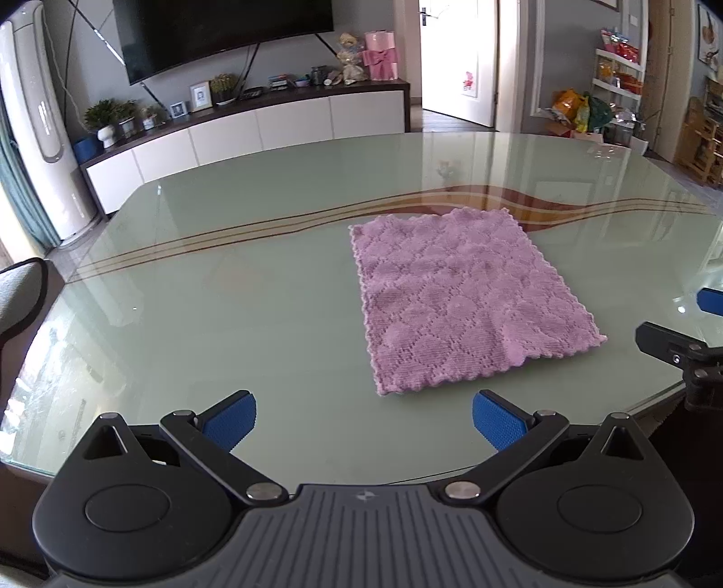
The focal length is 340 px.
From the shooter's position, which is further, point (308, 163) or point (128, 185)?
point (128, 185)

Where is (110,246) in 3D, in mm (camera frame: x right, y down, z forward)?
(-423, -114, 440)

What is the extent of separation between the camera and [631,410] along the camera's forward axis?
208 millimetres

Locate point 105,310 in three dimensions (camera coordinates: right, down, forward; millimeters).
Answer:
(-322, -5, 331)

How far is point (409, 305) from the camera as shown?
29.7 cm

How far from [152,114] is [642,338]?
7.552 ft

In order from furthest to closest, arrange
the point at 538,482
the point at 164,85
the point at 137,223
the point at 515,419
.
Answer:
the point at 164,85 > the point at 137,223 > the point at 515,419 > the point at 538,482

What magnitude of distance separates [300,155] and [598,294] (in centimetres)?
55.3

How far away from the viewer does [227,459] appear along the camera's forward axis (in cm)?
7.0

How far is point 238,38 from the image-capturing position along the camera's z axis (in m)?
1.249

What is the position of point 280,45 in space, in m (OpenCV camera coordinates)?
(-0.464, -1.483, 1.388)

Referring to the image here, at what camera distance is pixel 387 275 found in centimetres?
32.8

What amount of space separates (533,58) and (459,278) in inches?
87.13

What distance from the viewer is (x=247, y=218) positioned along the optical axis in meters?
0.436

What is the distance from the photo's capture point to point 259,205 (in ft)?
1.513

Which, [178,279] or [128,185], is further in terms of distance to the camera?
[128,185]

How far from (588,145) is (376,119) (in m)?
1.147

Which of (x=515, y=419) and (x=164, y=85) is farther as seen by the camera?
(x=164, y=85)

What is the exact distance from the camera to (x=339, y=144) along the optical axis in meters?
0.624

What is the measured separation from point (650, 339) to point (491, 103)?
2506 millimetres

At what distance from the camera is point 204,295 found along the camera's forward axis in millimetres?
332

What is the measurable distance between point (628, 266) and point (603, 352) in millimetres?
170

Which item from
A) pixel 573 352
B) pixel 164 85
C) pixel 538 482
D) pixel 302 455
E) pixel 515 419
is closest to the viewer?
pixel 538 482
